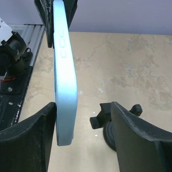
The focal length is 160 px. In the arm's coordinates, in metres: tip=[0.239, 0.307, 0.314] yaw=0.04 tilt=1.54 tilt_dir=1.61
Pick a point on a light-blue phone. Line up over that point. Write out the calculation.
Light-blue phone: pixel (65, 71)
Spot straight below the gripper: (83, 167)
Offset right in the picture ≈ -0.012 m
Offset up in the picture ≈ -0.014 m (as if seen from straight overhead; perspective puts the point's pixel above the landing spot)
Picture right, in the arm's axes = (cos(yaw), sin(yaw)) = (cos(0.04), sin(0.04)) = (0.999, 0.040)
Picture up, in the arm's axes = (-sin(yaw), cos(yaw)) = (-0.040, 0.999)
Move = offset right × picture right + offset up × picture up = -0.012 × (0.999, 0.040) + (-0.014) × (-0.040, 0.999) = (-0.011, -0.014) m
New position = tip + move = (0.239, 0.307) + (-0.011, -0.014) = (0.228, 0.293) m
Length of the move = √((-0.011)² + (-0.014)²) = 0.018 m
Lined up to begin with (within 0.02 m)? 0.018 < 0.02, so yes
